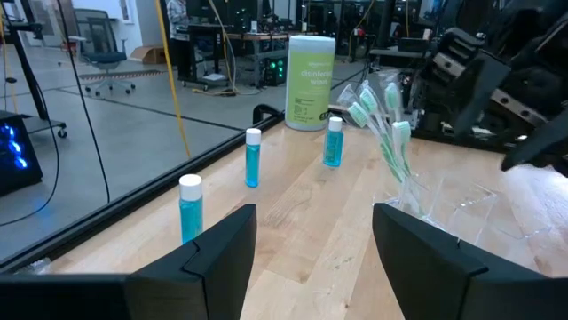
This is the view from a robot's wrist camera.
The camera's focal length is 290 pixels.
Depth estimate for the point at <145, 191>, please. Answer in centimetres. Approximately 41.8 centimetres
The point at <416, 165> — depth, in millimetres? Approximately 574 millimetres
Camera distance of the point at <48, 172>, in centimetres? Approximately 214.3 centimetres
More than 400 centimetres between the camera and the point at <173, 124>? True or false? False
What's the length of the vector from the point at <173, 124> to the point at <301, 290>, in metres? Approximately 3.164 metres
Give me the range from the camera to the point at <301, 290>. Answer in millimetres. Approximately 300 millimetres
